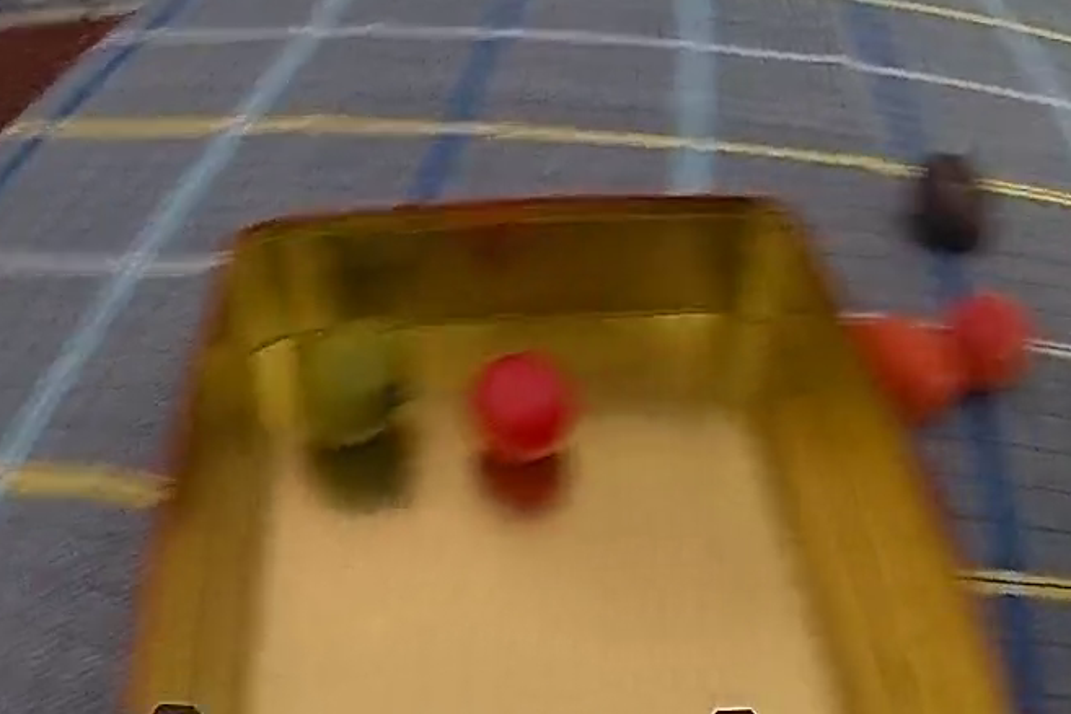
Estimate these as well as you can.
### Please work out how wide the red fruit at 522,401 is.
2.8cm

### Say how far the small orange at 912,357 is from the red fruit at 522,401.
11.9cm

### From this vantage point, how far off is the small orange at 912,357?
27.5cm

